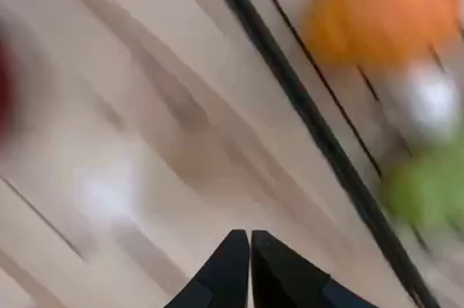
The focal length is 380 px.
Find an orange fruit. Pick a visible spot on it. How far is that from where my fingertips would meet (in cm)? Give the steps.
Where the fingertips would meet: pixel (257, 250), depth ≈ 10.9 cm
Orange fruit: pixel (378, 21), depth ≈ 20.5 cm
Ahead = object depth - fingertip depth = 20.5 - 10.9 = 9.6 cm
Right of the fingertips ≈ 7.6 cm
Down from the fingertips ≈ -10.9 cm
Straight-line distance = √(ahead² + right² + down²) = √(9.6² + 7.6² + (-10.9)²) = 16.4 cm
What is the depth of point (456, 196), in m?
0.24
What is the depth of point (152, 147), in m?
0.26
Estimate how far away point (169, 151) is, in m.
0.26
